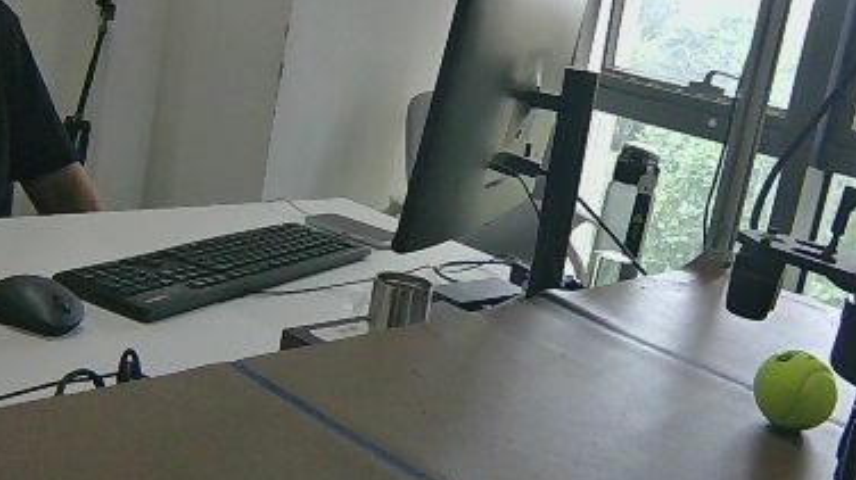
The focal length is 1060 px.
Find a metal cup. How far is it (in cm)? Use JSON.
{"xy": [399, 292], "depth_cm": 100.0}
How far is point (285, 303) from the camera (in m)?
1.248
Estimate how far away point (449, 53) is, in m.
1.027
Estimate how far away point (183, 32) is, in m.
2.612
